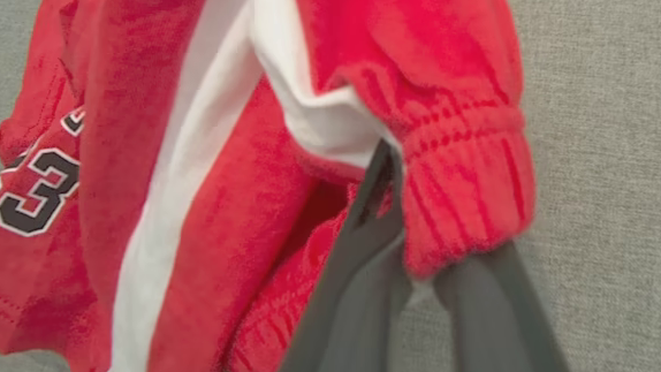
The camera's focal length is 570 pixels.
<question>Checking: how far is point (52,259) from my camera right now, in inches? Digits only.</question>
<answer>7.4</answer>
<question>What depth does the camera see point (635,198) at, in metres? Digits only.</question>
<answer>0.184</answer>
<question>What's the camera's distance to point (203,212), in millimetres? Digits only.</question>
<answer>132</answer>
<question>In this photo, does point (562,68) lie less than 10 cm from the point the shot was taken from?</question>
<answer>no</answer>
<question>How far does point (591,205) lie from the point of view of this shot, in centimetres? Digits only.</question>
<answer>18.8</answer>
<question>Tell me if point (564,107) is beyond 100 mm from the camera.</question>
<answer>yes</answer>
